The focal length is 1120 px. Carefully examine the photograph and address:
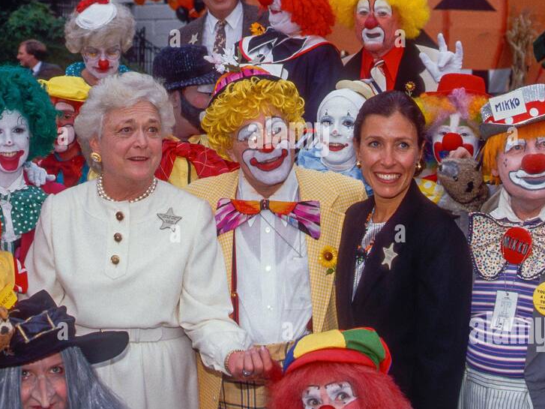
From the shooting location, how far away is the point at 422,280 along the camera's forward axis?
406 cm

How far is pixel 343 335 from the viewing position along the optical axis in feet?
12.0

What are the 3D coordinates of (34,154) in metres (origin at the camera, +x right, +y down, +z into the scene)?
(-1.05, -0.22, 4.97)

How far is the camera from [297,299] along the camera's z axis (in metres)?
4.36

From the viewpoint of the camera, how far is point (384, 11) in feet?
19.8

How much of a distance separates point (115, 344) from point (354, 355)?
2.69 feet

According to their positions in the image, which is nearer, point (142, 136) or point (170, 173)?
point (142, 136)

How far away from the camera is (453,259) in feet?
13.3

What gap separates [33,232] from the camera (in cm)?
471

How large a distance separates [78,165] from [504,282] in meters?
2.33

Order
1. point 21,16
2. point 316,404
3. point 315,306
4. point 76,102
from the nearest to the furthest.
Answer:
1. point 316,404
2. point 315,306
3. point 76,102
4. point 21,16

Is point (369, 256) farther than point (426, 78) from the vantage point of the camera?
No

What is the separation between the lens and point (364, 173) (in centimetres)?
424

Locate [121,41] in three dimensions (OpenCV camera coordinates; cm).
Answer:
(-81, -87, 602)

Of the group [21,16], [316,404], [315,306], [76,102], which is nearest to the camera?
[316,404]

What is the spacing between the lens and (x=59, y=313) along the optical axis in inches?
148

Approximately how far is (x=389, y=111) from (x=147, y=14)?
1364cm

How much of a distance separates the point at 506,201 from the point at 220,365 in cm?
124

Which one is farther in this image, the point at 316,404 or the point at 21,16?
the point at 21,16

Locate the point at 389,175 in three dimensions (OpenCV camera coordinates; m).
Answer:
(0.43, -0.11, 4.15)

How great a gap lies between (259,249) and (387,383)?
0.97 meters

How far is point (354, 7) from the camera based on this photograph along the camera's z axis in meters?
6.27

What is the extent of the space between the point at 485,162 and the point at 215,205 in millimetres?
1073
